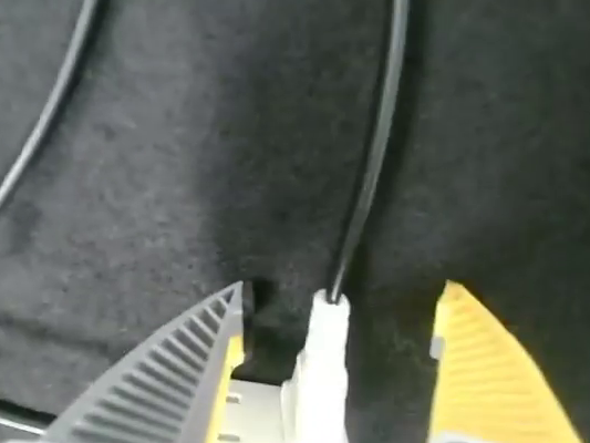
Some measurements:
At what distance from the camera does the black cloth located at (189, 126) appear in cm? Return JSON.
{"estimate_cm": 9.8}
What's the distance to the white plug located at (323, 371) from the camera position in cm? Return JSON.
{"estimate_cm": 11.0}
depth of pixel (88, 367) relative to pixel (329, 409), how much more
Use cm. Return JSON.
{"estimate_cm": 2.2}
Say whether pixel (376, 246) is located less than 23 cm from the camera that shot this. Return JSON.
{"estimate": true}
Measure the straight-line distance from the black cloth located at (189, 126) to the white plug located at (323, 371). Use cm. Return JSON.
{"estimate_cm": 5.9}
